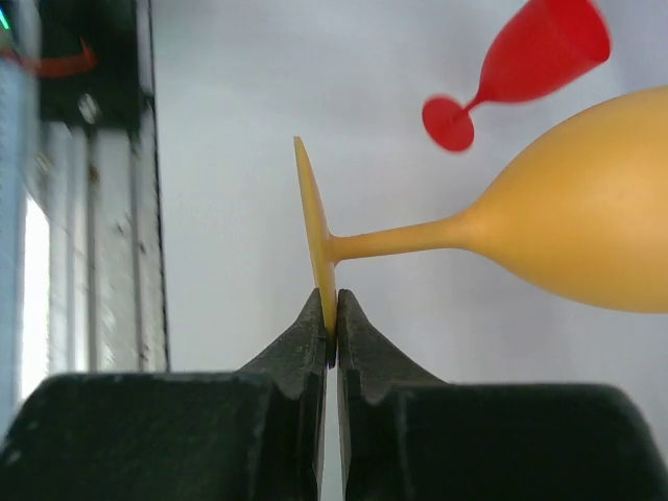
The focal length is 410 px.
The 3D distance between the spot at pixel (540, 20) and the spot at pixel (192, 282) comes to 35 cm.
The camera sees the spot at pixel (424, 69) at a depth of 49 cm.
Going straight from the spot at pixel (139, 329) to the spot at pixel (424, 69) covers 42 cm.
